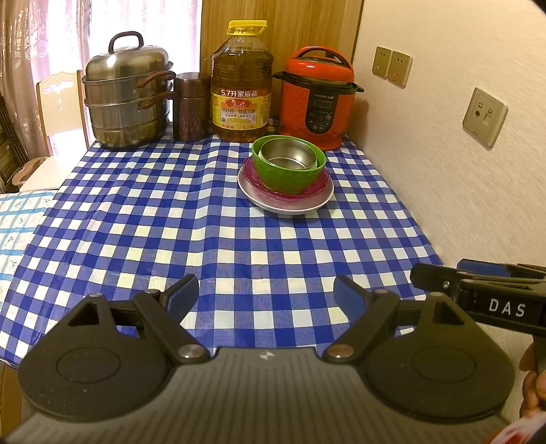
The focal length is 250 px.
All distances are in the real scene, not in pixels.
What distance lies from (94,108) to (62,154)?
1.120 meters

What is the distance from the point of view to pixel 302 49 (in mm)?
609

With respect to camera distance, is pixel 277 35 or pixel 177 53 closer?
pixel 277 35

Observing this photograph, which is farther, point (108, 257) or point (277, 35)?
point (277, 35)

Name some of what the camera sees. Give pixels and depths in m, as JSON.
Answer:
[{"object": "steel bowl", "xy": [288, 156], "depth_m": 0.546}, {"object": "pink plate", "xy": [312, 189], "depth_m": 0.504}, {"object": "white plate", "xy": [286, 205], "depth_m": 0.472}, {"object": "red pressure cooker", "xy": [318, 102], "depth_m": 0.607}, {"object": "big oil bottle", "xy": [242, 92], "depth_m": 0.601}, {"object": "green bowl", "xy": [288, 176], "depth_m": 0.461}]

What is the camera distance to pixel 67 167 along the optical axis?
1136 mm

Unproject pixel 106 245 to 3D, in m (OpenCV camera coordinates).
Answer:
(-0.294, 0.054, 0.401)

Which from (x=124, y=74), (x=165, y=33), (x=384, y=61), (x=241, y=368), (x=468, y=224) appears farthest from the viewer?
(x=165, y=33)

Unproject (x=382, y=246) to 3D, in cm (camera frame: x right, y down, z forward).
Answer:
(22.7, 6.0, 46.1)

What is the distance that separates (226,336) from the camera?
0.310 m

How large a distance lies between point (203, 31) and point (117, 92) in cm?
32.3

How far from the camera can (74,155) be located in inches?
48.99

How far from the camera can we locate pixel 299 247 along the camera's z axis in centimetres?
44.5

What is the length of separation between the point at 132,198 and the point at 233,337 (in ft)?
1.224

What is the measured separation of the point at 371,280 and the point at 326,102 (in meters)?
0.455

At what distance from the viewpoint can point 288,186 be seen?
1.582ft

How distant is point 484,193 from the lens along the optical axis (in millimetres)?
331

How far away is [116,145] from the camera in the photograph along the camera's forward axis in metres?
0.631
